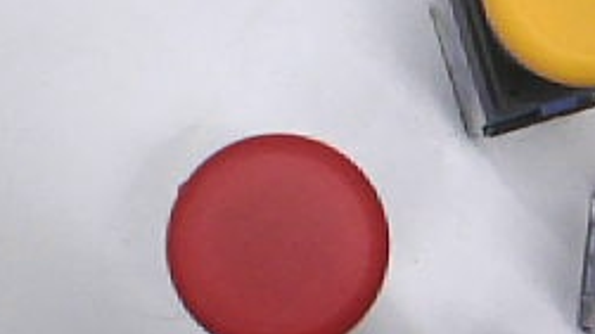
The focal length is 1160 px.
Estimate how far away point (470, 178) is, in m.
0.277
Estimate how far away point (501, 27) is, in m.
0.205
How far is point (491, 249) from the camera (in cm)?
27.7
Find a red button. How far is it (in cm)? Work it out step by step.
Location: (276, 226)
Opposite edges: (169, 245), (387, 245)
Span in the image = 387 - 169 = 218 px
Actual span ~ 3.7 cm
Depth = focal length * actual span / span in the image = 1160 * 3.7 / 218 = 19.7 cm
